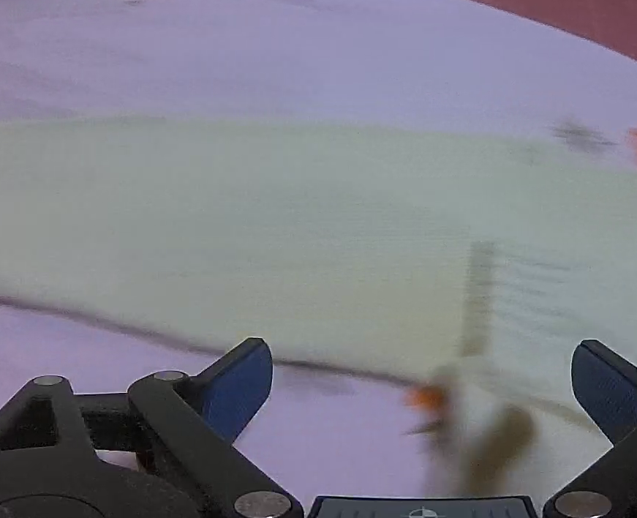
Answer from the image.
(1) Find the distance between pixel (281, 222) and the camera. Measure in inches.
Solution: It's 9.0 inches away.
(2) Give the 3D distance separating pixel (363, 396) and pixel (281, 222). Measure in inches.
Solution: Straight line: 3.3 inches.
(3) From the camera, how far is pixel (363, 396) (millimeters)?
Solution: 180 millimeters or so.
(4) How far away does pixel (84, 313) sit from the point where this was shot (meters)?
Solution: It's roughly 0.187 meters from the lens.
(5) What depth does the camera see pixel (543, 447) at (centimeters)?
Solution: Roughly 16.3 centimeters.
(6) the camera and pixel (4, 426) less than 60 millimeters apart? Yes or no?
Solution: no
